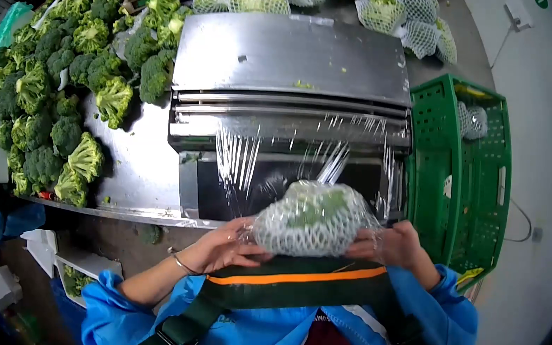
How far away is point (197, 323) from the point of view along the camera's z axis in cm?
16.6

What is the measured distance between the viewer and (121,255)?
137.7 cm

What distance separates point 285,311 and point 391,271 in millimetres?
144

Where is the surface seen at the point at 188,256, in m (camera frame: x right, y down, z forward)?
(-0.123, 0.121, 0.274)

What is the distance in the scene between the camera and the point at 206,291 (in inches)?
8.10

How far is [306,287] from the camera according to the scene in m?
0.223

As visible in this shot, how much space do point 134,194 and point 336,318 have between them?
0.590 metres

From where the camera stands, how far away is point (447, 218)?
38.6 cm

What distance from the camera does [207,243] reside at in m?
0.265

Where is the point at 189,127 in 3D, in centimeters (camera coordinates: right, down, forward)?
(-16.0, -8.3, 37.0)

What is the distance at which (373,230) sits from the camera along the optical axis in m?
0.291

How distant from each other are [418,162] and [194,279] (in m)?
0.584

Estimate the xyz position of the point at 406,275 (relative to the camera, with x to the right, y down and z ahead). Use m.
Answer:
(0.167, 0.133, 0.216)

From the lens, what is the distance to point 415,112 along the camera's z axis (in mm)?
483

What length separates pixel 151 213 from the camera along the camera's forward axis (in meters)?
0.515
